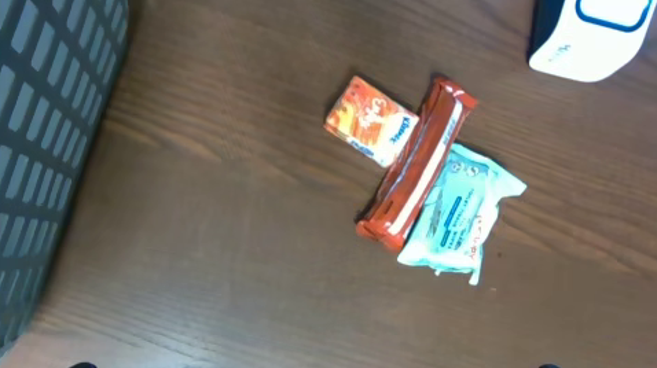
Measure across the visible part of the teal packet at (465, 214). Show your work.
Real size ~ 12.2 cm
Opposite edges: (437, 273), (492, 160)
Size in the image = sqrt((492 - 437)**2 + (273 - 160)**2) = 126 px
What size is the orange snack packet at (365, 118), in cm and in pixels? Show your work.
Real size ~ 7.4 cm
Opposite edges: (339, 101), (404, 144)
Size in the image = sqrt((404 - 339)**2 + (144 - 101)**2) = 78 px
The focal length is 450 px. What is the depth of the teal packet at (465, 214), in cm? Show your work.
Depth = focal length * real size / size in the image = 450 * 12.2 / 126 = 43.6 cm
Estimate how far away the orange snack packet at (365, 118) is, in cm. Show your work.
Depth = focal length * real size / size in the image = 450 * 7.4 / 78 = 42.7 cm
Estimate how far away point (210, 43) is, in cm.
43.4
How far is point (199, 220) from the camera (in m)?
0.420
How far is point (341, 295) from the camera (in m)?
0.431
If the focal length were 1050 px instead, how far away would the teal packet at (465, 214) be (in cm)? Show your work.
Depth = focal length * real size / size in the image = 1050 * 12.2 / 126 = 101.7 cm
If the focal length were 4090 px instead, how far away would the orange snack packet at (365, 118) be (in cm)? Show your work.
Depth = focal length * real size / size in the image = 4090 * 7.4 / 78 = 388.0 cm
